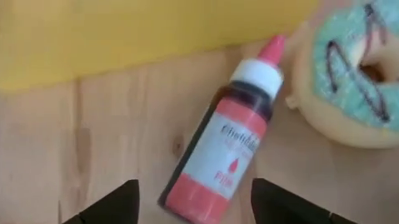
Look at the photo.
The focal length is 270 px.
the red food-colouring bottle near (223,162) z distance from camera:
5 in
